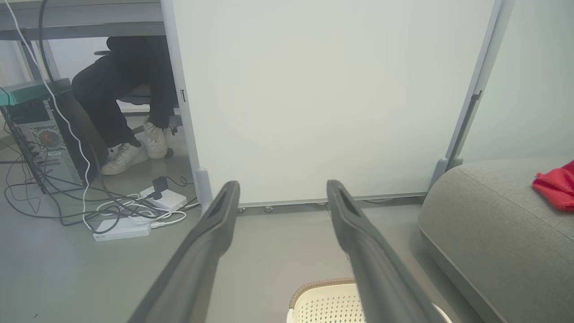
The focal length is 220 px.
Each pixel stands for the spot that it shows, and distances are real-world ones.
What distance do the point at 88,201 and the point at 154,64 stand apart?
30.33 inches

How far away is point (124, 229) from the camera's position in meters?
0.819

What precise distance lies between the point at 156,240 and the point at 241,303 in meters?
0.432

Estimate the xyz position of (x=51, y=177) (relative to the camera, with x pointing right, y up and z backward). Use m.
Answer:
(-1.085, -0.029, -0.945)

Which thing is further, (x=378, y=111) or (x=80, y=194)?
(x=80, y=194)

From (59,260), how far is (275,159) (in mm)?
824

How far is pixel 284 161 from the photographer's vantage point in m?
0.811

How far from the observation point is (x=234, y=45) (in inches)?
24.20

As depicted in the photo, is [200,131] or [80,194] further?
[80,194]

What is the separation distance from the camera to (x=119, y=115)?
1215 mm

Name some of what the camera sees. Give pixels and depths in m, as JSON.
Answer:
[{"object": "computer tower", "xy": [45, 143], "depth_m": 0.943}]

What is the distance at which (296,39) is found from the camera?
2.061ft

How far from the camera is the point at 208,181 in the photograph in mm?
808

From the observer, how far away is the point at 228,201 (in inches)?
3.72

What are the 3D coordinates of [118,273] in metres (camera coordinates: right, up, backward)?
(-0.542, -0.328, -0.672)

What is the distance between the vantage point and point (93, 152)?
112.9cm

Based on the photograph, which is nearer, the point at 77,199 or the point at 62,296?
the point at 62,296

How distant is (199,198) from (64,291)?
18.78 inches
